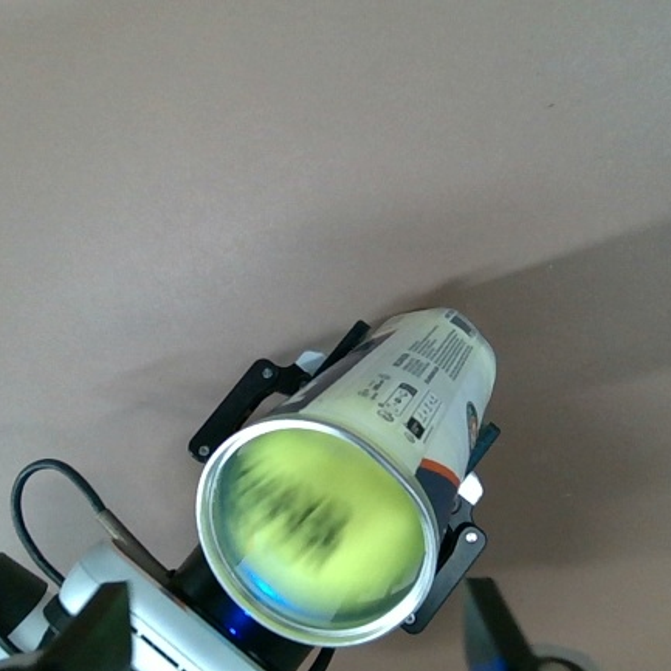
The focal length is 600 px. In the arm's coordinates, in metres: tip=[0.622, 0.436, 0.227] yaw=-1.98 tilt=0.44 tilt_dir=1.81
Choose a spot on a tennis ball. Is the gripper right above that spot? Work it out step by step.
Tennis ball: pixel (323, 535)
Going straight down, the gripper lands at: (323, 552)
Gap right in the image ~ -0.001 m
Gap up in the image ~ 0.004 m
Image right, in the arm's axes = (cos(yaw), sin(yaw)) = (cos(-1.98), sin(-1.98)) = (-0.398, -0.917)
Image up, in the arm's axes = (-sin(yaw), cos(yaw)) = (0.917, -0.398)
Move = gap right * image right + gap up * image up = -0.001 * (-0.398, -0.917) + 0.004 * (0.917, -0.398) = (0.004, -0.001) m
Goal = tip + move = (0.622, 0.436) + (0.004, -0.001) = (0.626, 0.435) m
Length of the move = sqrt(0.004**2 + (-0.001)**2) = 0.004 m
Lined up (within 0.02 m)? 0.004 < 0.02, so yes
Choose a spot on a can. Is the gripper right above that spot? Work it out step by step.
Can: pixel (326, 502)
Going straight down, the gripper lands at: (323, 552)
Gap right in the image ~ -0.001 m
Gap up in the image ~ 0.014 m
Image right, in the arm's axes = (cos(yaw), sin(yaw)) = (cos(-1.98), sin(-1.98)) = (-0.398, -0.917)
Image up, in the arm's axes = (-sin(yaw), cos(yaw)) = (0.917, -0.398)
Move = gap right * image right + gap up * image up = -0.001 * (-0.398, -0.917) + 0.014 * (0.917, -0.398) = (0.013, -0.005) m
Goal = tip + move = (0.622, 0.436) + (0.013, -0.005) = (0.635, 0.431) m
Length of the move = sqrt(0.013**2 + (-0.005)**2) = 0.014 m
Lined up (within 0.02 m)? 0.014 < 0.02, so yes
